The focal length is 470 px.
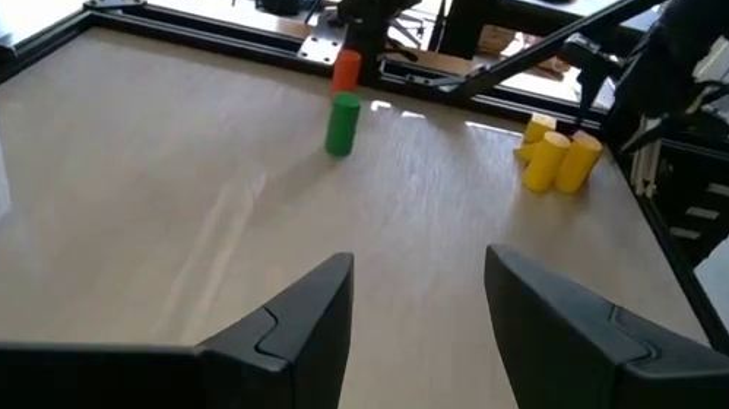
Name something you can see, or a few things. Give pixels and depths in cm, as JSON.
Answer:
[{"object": "green cylinder", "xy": [342, 124], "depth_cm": 48.4}, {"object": "orange-red block", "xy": [346, 67], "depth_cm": 56.7}]

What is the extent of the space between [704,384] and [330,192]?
42.0cm

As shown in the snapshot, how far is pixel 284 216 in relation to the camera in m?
0.424

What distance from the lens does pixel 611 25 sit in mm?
549

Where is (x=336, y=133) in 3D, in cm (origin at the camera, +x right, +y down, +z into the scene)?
(-2.9, -7.4, 49.2)

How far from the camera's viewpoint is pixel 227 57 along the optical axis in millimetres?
620

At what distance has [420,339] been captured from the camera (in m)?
0.355

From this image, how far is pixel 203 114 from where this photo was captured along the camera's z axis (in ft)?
1.692

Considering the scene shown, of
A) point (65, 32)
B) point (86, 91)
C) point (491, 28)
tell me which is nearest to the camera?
point (86, 91)

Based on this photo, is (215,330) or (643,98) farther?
(643,98)

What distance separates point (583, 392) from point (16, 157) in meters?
0.492

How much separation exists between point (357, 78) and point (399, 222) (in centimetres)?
22.0

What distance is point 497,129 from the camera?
0.611 meters

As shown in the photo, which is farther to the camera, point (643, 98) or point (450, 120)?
point (450, 120)

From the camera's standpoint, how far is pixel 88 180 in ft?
1.346

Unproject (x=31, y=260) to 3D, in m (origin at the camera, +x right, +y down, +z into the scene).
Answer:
(-0.243, 0.041, 0.341)

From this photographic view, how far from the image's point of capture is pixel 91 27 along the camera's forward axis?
611 mm

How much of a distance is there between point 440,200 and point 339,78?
21.0 centimetres
